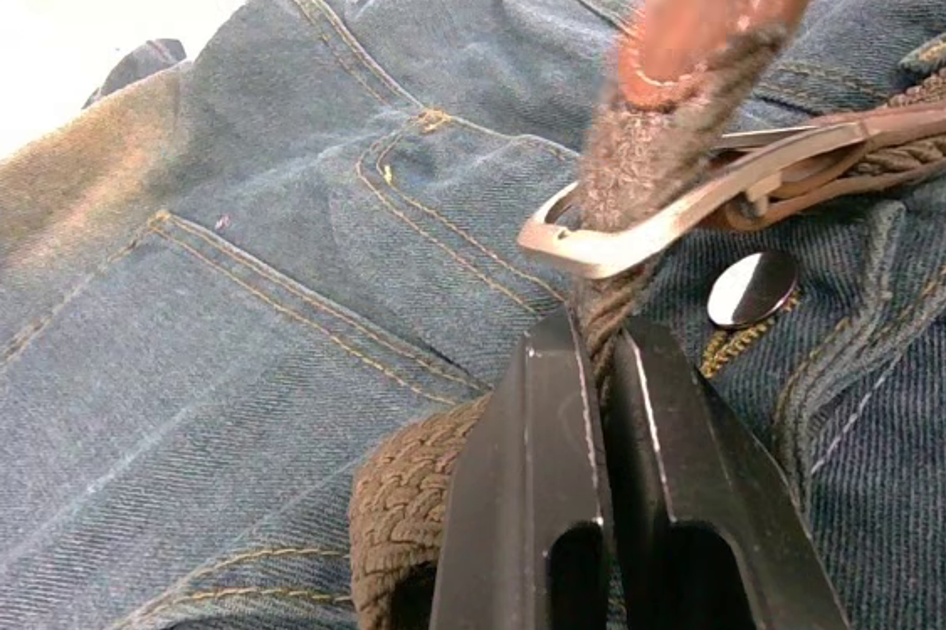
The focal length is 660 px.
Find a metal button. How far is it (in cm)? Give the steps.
Position in the image: (753, 288)
Edges: (707, 311), (797, 266)
Span in pixels = √((797 − 707)² + (311 − 266)²) = 101 px
Actual span ≈ 1.6 cm
Depth = focal length × actual span / span in pixels = 660 × 1.6 / 101 = 10.5 cm
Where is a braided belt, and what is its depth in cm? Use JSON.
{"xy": [405, 493], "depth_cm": 8.2}
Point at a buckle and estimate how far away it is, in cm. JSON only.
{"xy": [674, 205], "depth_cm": 7.5}
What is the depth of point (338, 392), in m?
0.138
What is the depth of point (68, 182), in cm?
23.2
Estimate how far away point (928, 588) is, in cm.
7.9
